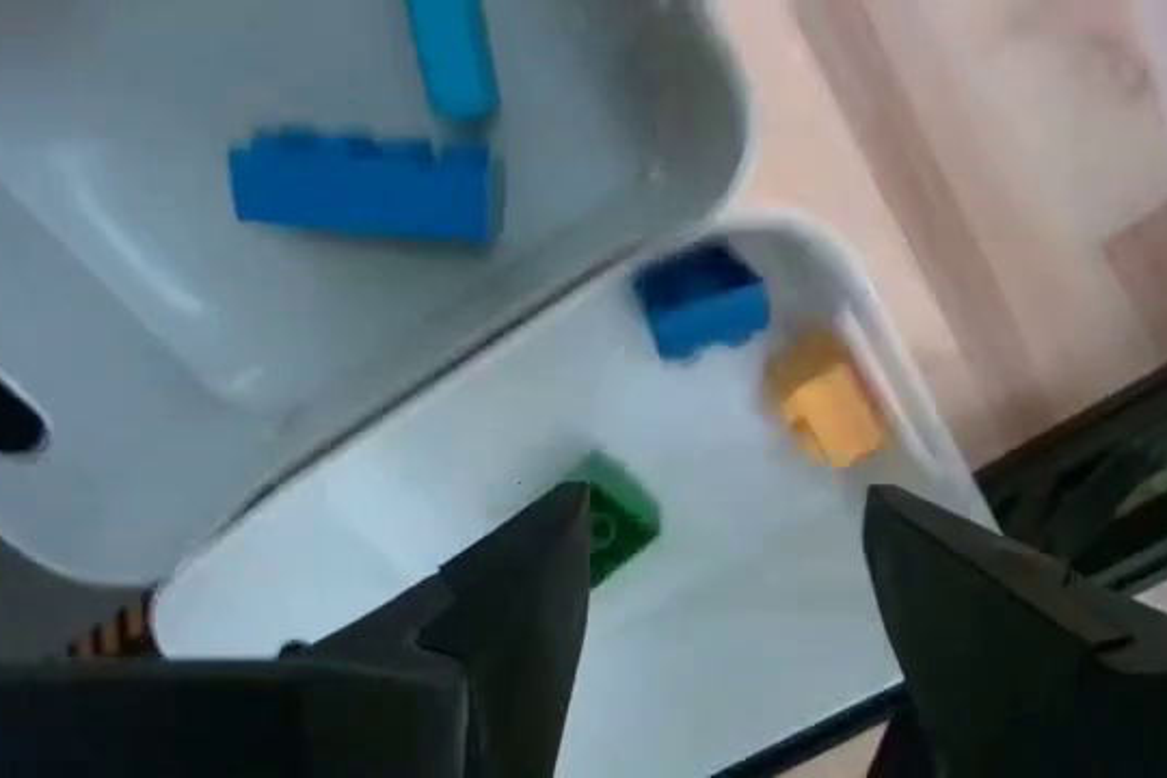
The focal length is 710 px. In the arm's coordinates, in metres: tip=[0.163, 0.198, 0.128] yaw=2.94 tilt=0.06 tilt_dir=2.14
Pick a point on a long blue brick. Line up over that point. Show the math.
Long blue brick: pixel (366, 184)
Spot straight below the gripper: (701, 333)
Error right in the image ≈ -0.085 m
Error up in the image ≈ 0.040 m
Image right, in the arm's axes = (cos(yaw), sin(yaw)) = (cos(2.94), sin(2.94)) = (-0.980, 0.200)
Image up, in the arm's axes = (-sin(yaw), cos(yaw)) = (-0.200, -0.980)
Move = error right * image right + error up * image up = -0.085 * (-0.980, 0.200) + 0.040 * (-0.200, -0.980) = (0.075, -0.056) m
Goal = tip + move = (0.163, 0.198) + (0.075, -0.056) = (0.238, 0.142) m
Distance to move = sqrt(0.075^2 + (-0.056)^2) = 0.094 m
Already lined up (within 0.02 m)? 0.094 >= 0.02, so no
